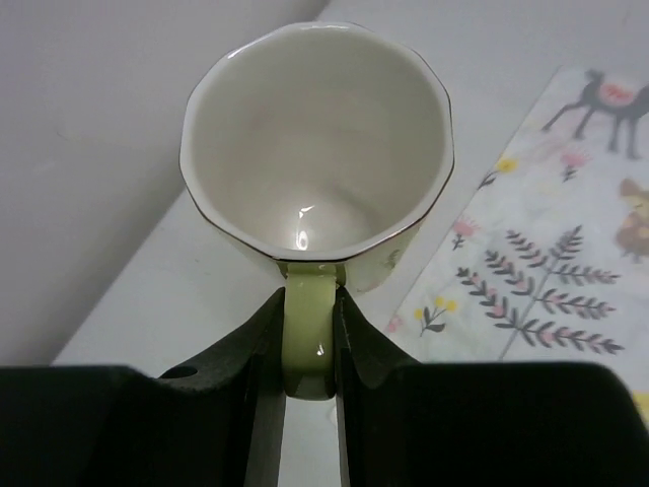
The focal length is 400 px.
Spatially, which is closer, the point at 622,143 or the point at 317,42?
the point at 317,42

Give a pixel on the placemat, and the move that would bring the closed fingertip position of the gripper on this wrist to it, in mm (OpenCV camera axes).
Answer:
(548, 274), offset (163, 1, 135)

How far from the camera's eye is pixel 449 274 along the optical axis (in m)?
0.307

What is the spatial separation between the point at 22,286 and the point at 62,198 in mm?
95

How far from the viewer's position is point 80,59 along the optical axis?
0.325 m

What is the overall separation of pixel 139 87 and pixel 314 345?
0.369 m

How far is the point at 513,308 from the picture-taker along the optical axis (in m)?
0.283

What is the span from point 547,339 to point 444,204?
12.6 cm

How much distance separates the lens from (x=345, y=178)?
6.91 inches

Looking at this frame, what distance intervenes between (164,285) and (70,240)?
0.339 ft

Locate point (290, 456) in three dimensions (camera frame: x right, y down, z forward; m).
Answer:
(-0.007, 0.039, 0.075)

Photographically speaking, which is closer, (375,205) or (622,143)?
(375,205)

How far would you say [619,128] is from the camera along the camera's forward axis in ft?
1.003

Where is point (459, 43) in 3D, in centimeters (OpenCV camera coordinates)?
(12.9, -19.7, 38.4)

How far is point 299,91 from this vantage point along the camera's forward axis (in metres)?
0.148

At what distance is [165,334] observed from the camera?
37.1cm

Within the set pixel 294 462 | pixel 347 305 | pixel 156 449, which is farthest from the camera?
pixel 347 305

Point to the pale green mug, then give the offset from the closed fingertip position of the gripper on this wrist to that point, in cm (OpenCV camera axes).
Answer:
[314, 142], offset (0.0, -6.2, 1.5)

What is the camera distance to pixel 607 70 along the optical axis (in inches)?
12.84
